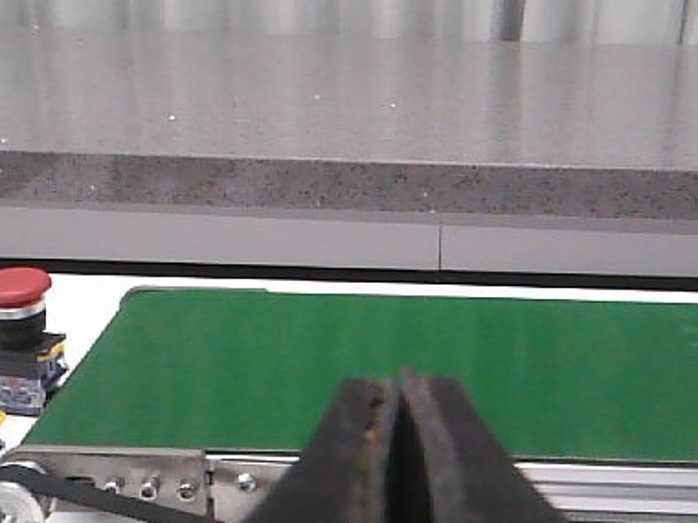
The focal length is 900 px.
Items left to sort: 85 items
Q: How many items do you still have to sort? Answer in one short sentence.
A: I still have 85 items to sort.
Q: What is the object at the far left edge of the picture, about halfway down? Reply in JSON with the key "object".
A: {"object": "red push button"}
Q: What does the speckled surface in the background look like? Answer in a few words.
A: A shiny grey stone-like countertop
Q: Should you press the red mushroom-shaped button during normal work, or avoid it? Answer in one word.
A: Avoid
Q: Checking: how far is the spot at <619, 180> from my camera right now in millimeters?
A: 629
